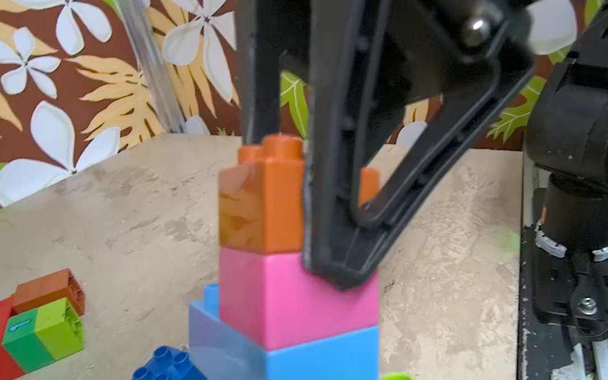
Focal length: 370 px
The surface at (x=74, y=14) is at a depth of 30.5 in.
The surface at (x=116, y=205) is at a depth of 23.1 in.
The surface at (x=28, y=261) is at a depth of 19.3 in.
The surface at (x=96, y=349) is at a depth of 13.3 in.
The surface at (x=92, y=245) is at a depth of 19.4 in.
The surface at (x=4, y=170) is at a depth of 27.0 in.
